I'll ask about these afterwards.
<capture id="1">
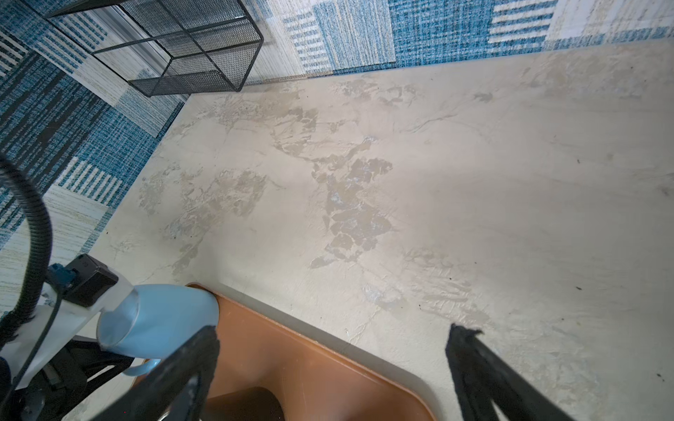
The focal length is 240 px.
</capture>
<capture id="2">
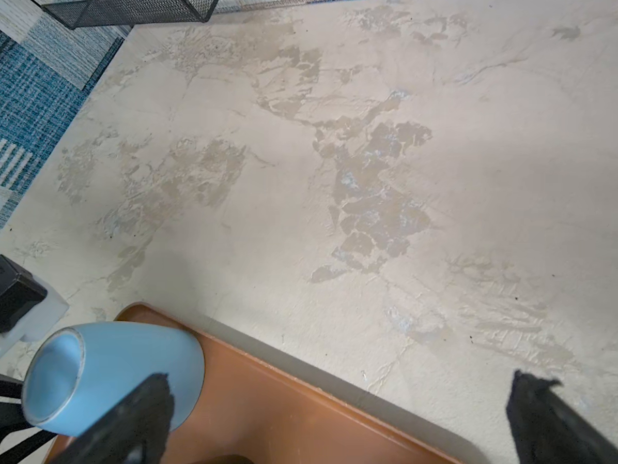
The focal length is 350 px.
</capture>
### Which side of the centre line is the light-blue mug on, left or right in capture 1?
Left

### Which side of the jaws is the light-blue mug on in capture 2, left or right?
Left

